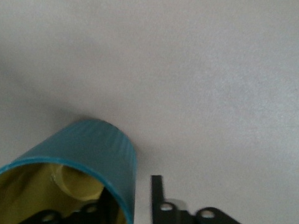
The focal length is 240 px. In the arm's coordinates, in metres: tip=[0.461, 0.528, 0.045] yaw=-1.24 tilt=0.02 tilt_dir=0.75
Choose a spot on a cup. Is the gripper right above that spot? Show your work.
Cup: at (83, 150)
Going straight down, the gripper lands at: (134, 188)
Error right in the picture ≈ -0.026 m
Error up in the picture ≈ 0.034 m
Picture right, in the arm's axes = (cos(yaw), sin(yaw)) = (cos(-1.24), sin(-1.24)) = (0.325, -0.946)
Picture up, in the arm's axes = (-sin(yaw), cos(yaw)) = (0.946, 0.325)
Move = error right · picture right + error up · picture up = -0.026 · (0.325, -0.946) + 0.034 · (0.946, 0.325) = (0.024, 0.036) m
Goal = tip + move = (0.461, 0.528) + (0.024, 0.036) = (0.485, 0.564) m
Length of the move = √(0.024² + 0.036²) = 0.043 m
Lined up (within 0.02 m)? 0.043 ≥ 0.02, so no
